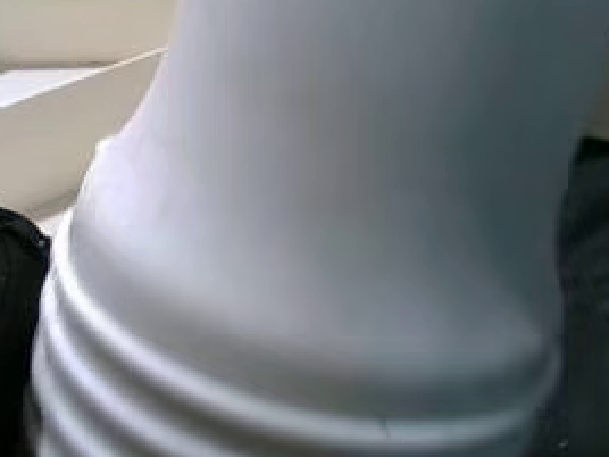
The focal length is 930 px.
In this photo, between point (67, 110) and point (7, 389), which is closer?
point (7, 389)

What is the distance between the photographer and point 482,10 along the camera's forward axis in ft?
0.20

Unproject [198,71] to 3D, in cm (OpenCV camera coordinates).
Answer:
(-0.7, -1.1, 6.3)

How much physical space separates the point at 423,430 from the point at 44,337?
0.100 ft

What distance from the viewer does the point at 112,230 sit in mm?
67

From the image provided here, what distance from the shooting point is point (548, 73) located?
0.212 ft

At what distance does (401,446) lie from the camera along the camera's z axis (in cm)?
6.7

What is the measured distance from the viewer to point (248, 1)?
0.199 feet

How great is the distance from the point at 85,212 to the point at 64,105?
161 millimetres

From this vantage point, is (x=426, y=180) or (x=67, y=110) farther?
(x=67, y=110)

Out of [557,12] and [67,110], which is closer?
[557,12]

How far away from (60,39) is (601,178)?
16.3 cm

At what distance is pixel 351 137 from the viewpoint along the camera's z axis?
6.4 cm

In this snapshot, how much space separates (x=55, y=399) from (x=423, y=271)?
3.0cm

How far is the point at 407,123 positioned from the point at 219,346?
0.02 metres

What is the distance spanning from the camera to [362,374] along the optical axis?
66 millimetres

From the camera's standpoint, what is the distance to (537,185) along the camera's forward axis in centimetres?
6.9

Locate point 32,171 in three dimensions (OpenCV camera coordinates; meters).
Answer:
(-0.068, -0.014, 0.226)

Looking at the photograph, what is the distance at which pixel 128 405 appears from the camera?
0.215 ft

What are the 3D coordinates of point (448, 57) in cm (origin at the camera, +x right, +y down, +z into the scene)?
(1.0, -1.2, 6.3)
